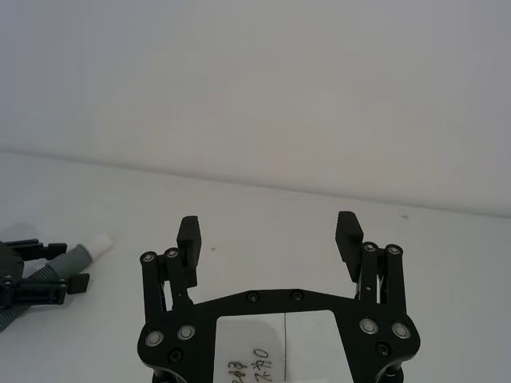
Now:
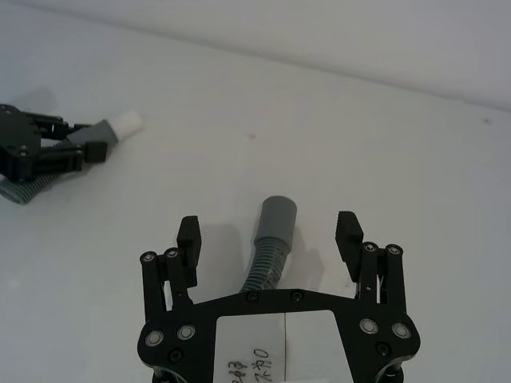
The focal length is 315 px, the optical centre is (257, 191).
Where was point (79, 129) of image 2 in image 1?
[58, 255]
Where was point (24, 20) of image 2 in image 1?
[12, 161]
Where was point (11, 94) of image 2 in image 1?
out of view
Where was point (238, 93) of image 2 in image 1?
[200, 210]
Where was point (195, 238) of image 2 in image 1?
on the gripper
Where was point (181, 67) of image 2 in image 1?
[150, 191]
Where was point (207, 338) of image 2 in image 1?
on the gripper
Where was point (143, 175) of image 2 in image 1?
[114, 293]
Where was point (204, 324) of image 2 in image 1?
on the gripper
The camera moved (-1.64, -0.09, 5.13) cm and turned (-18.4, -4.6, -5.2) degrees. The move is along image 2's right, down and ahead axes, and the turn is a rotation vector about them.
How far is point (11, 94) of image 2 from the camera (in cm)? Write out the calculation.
Match in image 1: out of view, so can't triangulate
Depth ≈ 36.0 cm
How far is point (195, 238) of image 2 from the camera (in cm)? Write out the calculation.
Match in image 1: it moves with the camera, so can't triangulate
Depth ≈ 15.9 cm
